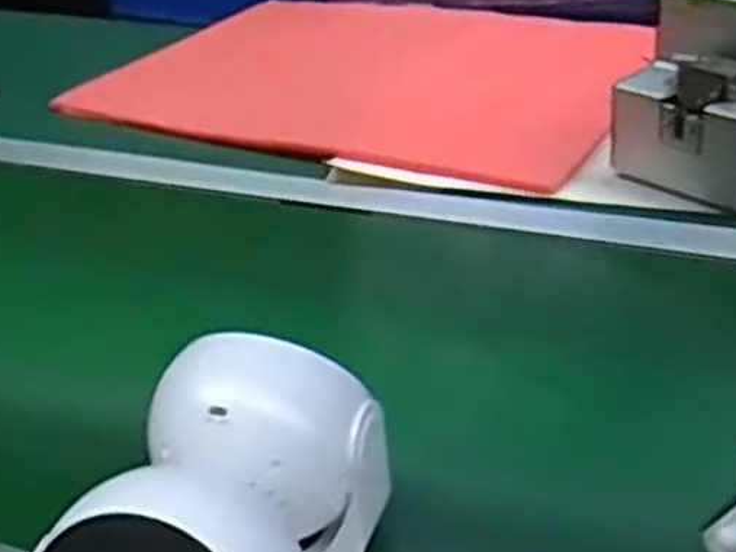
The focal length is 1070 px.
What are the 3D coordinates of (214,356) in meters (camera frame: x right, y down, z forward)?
(-0.071, 0.037, 0.499)

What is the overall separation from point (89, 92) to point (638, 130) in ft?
1.851

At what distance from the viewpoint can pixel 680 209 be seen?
82.3cm

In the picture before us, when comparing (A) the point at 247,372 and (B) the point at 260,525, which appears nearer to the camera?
(B) the point at 260,525

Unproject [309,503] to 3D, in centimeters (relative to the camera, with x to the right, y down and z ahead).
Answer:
(-2.6, 10.3, 48.6)

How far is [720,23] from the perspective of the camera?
32.62 inches

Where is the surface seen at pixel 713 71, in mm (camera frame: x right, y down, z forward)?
(257, -151, 798)

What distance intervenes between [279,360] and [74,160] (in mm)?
568

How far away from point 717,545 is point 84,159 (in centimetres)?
71.8

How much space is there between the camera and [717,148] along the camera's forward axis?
0.792m

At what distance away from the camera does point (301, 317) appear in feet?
7.257

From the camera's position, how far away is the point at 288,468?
0.478 metres

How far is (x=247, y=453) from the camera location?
471mm

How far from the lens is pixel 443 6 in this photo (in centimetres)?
125.7

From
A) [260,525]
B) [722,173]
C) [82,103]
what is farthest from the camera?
[82,103]

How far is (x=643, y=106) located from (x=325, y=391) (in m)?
0.451

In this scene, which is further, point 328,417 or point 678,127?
point 678,127

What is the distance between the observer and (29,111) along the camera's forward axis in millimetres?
1169

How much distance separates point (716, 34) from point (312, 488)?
0.536 m

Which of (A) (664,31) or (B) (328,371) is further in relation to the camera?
(A) (664,31)

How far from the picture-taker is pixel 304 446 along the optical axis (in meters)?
0.482

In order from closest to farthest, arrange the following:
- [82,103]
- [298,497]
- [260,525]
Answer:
1. [260,525]
2. [298,497]
3. [82,103]
